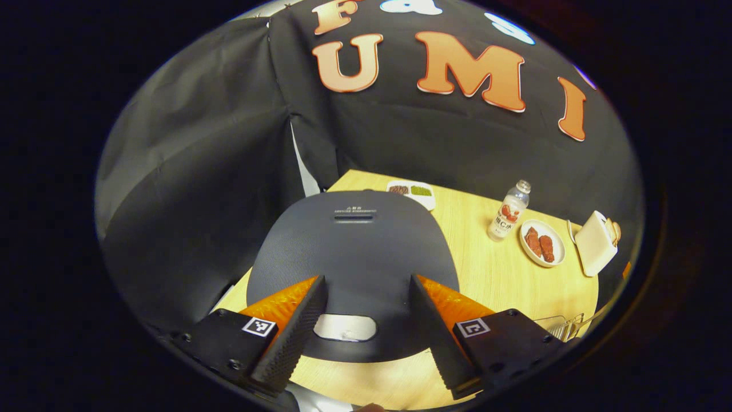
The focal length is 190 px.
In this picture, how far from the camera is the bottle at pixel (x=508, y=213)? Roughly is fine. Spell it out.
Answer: three hundred fifty-nine millimetres
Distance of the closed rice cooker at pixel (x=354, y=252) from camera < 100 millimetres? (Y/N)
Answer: N
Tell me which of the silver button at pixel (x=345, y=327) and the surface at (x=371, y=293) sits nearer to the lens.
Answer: the silver button at pixel (x=345, y=327)
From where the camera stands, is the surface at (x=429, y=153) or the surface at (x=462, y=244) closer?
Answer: the surface at (x=462, y=244)
